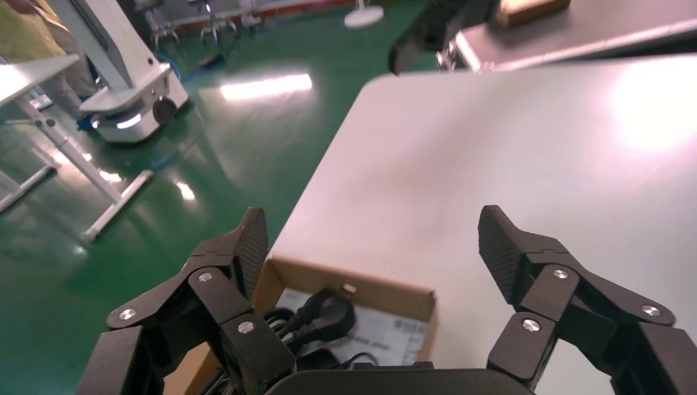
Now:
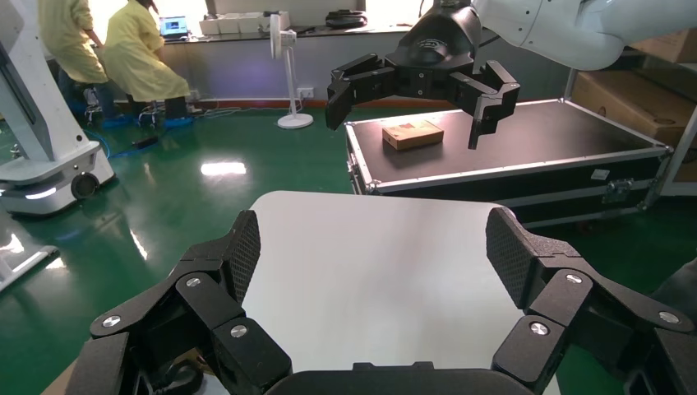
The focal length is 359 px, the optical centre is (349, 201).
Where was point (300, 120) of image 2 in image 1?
[368, 16]
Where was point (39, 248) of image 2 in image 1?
[138, 173]
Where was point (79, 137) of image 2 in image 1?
[150, 61]
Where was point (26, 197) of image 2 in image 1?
[117, 126]
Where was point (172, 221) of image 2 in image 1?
[251, 140]
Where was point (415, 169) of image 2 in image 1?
[536, 42]
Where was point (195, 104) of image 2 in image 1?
[253, 12]
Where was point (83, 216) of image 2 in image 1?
[169, 142]
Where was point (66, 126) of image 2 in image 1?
[137, 49]
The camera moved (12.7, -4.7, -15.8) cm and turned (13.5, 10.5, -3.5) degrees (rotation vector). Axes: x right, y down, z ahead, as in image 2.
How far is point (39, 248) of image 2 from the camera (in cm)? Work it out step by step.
Match in image 1: (138, 173)
Lens distortion: small
Without the rotation = (138, 173) rotated by (-13.5, -10.5, 3.5) degrees = (36, 243)
Shift in y = 243 - 248 = -5 px, too small to triangulate
Depth by eye: about 203.4 cm
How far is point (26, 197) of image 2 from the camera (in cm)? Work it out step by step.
Match in image 1: (117, 126)
Lens distortion: small
Without the rotation = (117, 126) rotated by (-13.5, -10.5, 3.5) degrees = (22, 189)
Shift in y = 189 - 197 = -8 px, too small to triangulate
Depth by eye: about 221.1 cm
